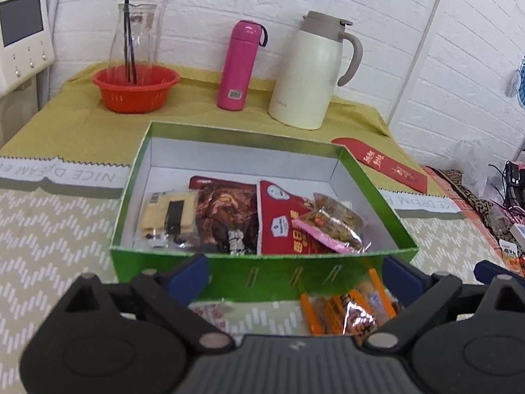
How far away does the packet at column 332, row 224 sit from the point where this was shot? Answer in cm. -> I'd say 28.4 cm.
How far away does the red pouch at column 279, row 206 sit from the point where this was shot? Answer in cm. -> I'd say 31.8 cm.
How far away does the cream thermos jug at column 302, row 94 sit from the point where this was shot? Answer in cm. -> I'd say 58.8 cm.
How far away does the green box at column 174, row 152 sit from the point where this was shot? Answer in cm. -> I'd say 35.2 cm.
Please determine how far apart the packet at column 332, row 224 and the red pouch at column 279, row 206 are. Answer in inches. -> Best guess: 2.6 in.
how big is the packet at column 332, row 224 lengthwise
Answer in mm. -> Around 69 mm, longest side.
